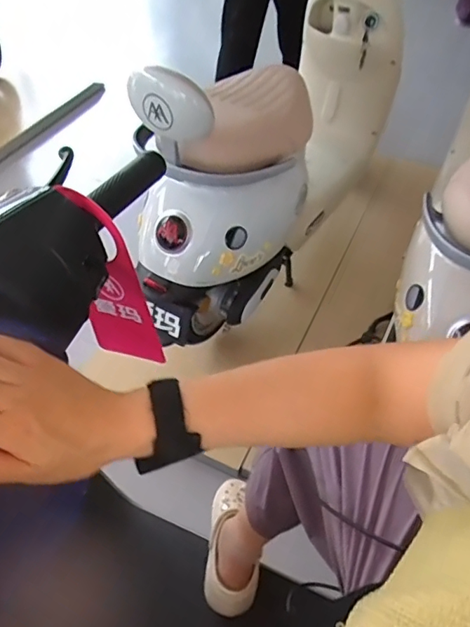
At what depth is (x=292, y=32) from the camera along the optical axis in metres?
2.32

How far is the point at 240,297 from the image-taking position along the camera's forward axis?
1531mm

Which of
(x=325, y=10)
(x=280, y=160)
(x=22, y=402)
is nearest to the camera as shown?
(x=22, y=402)

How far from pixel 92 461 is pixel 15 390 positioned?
0.242 feet

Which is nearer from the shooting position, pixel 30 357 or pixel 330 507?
pixel 30 357

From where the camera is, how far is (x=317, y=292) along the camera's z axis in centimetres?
180.8

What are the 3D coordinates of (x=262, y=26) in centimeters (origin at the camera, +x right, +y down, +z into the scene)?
(14.3, -148.3, 255.3)

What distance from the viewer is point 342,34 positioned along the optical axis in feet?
5.26

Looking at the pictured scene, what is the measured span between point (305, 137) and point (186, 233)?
457mm

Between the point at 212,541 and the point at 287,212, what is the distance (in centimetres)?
85.4

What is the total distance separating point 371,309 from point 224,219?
2.578 feet

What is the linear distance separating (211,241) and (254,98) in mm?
385

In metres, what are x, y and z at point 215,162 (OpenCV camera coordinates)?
(-0.051, -0.383, 1.252)

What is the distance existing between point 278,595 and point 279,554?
0.07m

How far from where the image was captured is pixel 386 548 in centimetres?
51.1

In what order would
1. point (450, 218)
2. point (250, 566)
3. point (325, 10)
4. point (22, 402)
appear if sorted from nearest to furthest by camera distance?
point (22, 402), point (250, 566), point (450, 218), point (325, 10)

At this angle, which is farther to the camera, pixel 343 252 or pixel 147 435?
pixel 343 252

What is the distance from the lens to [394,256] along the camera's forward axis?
5.960 ft

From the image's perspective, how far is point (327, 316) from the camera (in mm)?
1837

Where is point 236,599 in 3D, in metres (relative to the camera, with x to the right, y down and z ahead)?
(0.002, 0.486, 0.841)

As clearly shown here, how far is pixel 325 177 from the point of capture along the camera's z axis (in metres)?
1.72

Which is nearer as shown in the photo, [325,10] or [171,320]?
[171,320]

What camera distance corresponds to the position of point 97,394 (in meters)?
0.37
